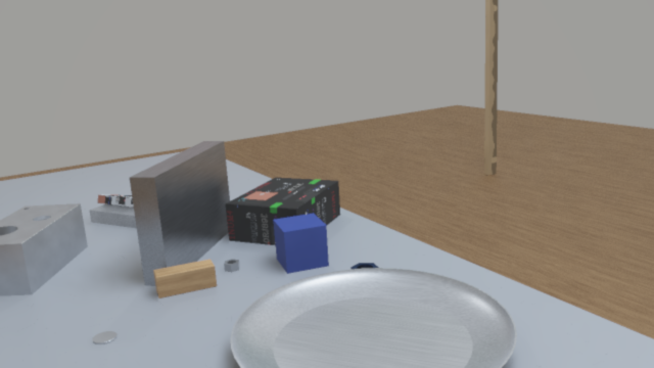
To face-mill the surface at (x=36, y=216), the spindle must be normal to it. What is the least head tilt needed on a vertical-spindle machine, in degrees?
4 deg

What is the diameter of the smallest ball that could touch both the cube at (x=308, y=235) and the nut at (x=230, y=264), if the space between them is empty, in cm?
4.4 centimeters

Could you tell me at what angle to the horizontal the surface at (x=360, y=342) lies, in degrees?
0 deg

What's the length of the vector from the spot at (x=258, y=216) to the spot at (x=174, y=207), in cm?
12.0 centimeters

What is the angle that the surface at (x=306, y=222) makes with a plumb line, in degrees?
90 deg

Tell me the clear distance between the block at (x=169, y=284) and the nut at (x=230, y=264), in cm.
2.3 centimeters

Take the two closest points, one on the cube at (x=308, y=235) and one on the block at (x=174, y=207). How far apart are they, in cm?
9.2 centimeters

